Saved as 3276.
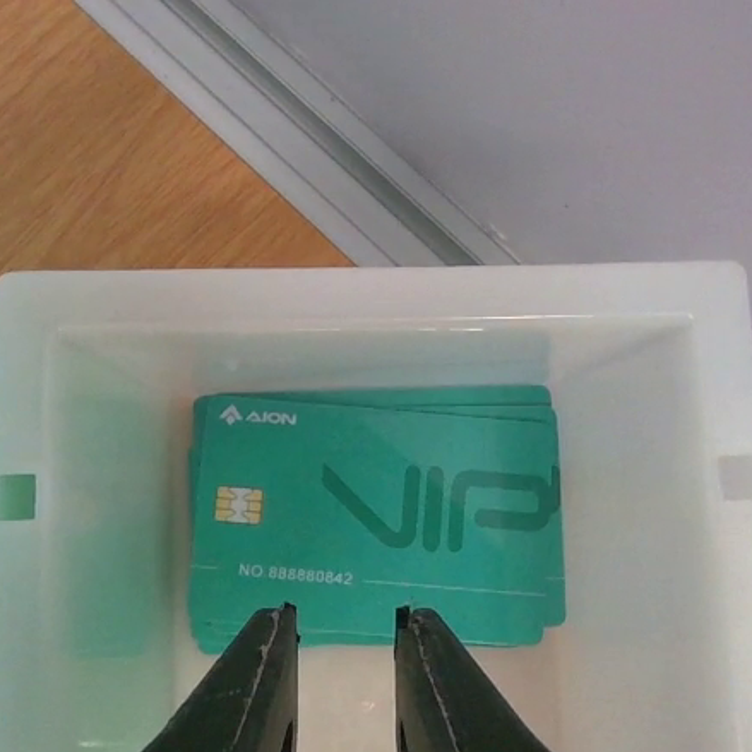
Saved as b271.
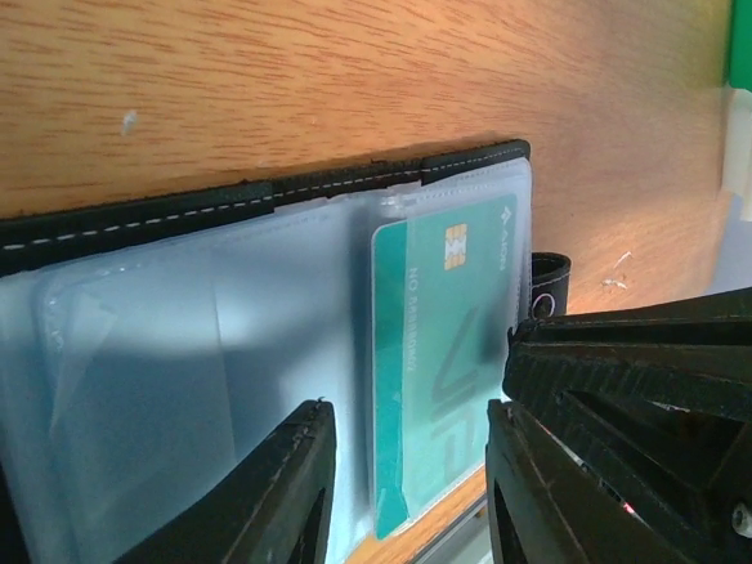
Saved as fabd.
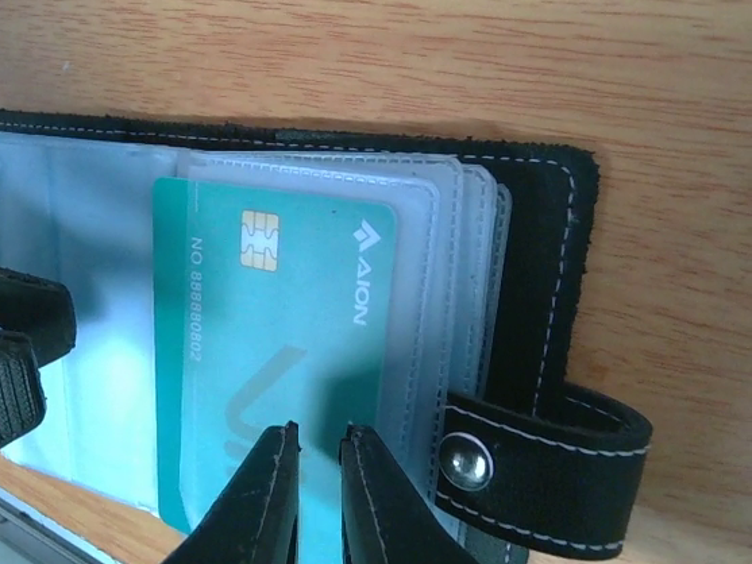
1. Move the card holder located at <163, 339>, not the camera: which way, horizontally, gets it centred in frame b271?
right
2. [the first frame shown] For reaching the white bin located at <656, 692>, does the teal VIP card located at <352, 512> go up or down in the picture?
down
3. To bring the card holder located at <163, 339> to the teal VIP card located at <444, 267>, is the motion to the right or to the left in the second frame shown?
right
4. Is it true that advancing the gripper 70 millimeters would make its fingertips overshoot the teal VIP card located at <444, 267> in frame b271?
yes
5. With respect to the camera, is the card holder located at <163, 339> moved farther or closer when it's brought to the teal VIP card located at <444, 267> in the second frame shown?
farther
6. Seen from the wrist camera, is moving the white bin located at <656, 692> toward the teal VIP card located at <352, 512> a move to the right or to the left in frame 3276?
left
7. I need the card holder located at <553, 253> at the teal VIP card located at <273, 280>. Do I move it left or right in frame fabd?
left
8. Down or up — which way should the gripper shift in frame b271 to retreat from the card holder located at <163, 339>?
down
